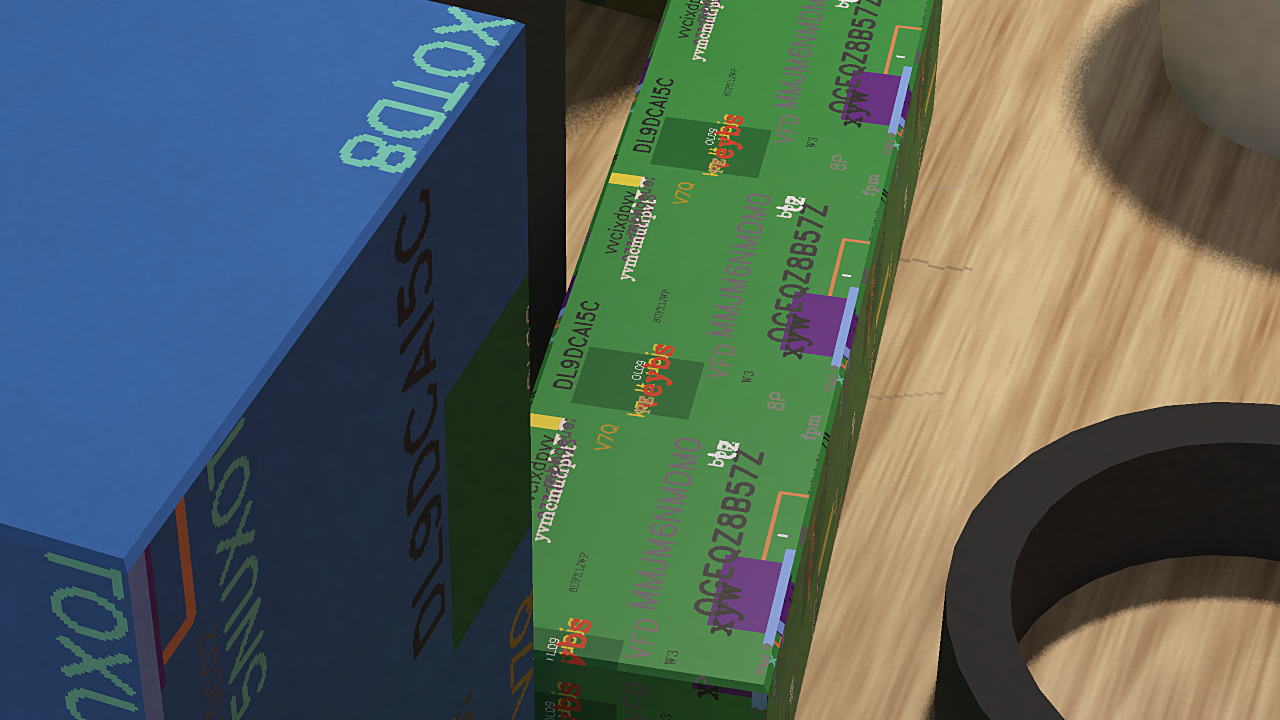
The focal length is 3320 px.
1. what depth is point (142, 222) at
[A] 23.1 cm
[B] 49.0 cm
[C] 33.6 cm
C
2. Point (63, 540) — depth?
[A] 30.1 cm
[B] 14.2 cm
A
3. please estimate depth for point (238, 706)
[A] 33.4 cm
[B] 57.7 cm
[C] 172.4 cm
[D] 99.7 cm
A
